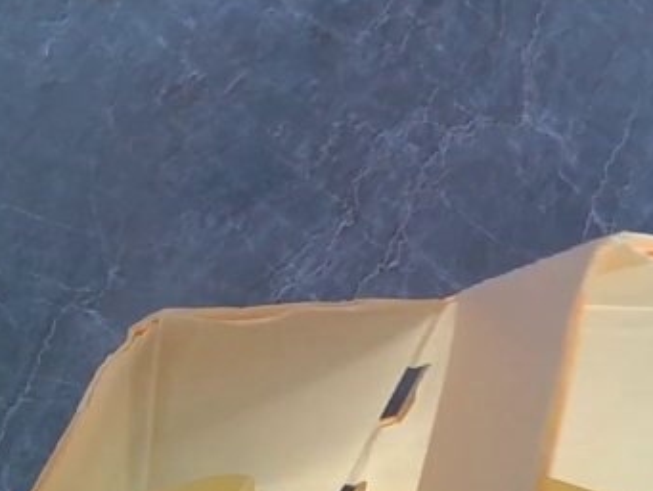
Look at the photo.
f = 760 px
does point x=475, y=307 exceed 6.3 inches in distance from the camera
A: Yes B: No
B
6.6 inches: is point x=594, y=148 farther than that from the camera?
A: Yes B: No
A
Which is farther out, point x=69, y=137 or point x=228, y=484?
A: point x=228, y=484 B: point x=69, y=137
B
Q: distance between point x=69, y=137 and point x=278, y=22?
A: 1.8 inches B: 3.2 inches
B
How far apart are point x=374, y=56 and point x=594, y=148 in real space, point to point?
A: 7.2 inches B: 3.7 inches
B
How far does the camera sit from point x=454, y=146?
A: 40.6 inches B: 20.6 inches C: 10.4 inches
C
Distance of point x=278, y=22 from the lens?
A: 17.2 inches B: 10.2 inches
B
